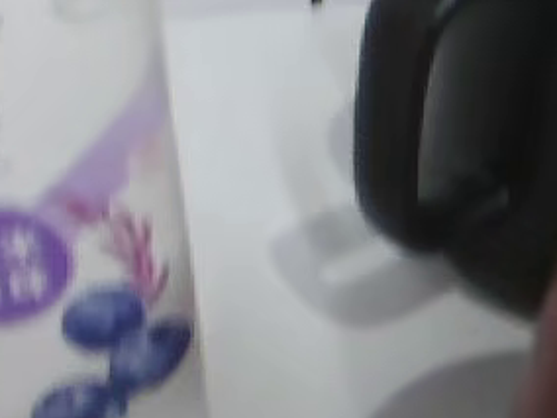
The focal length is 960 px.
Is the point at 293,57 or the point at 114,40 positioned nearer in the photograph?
the point at 114,40

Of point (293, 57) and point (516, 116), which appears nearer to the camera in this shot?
point (516, 116)

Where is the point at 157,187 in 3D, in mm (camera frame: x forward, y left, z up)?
(136, 17, 3)

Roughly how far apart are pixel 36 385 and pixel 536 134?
0.311ft

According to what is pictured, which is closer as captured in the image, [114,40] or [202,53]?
[114,40]

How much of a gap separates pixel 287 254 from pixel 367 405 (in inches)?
1.94

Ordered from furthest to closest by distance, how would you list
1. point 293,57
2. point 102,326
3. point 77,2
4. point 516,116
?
point 293,57
point 516,116
point 102,326
point 77,2

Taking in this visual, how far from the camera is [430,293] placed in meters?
0.198

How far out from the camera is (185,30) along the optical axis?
1.046 ft

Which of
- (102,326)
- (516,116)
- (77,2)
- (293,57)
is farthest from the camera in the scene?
(293,57)

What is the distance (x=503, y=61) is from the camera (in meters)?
0.168

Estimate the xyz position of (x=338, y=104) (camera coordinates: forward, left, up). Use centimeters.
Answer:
(26.9, -1.7, 2.9)

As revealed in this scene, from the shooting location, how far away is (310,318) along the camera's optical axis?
0.193 metres

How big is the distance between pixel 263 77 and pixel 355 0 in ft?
0.215

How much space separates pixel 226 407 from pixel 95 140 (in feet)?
0.214

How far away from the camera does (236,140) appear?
25.5 centimetres

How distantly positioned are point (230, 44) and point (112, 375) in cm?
18.0

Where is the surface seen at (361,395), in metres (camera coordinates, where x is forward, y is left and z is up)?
(0.174, -0.015, -0.034)

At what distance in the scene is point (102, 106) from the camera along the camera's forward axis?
0.126 meters

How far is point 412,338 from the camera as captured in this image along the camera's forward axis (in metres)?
0.186

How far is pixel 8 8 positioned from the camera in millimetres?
116

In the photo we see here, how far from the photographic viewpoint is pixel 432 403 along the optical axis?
0.172 meters

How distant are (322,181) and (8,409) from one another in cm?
11.3
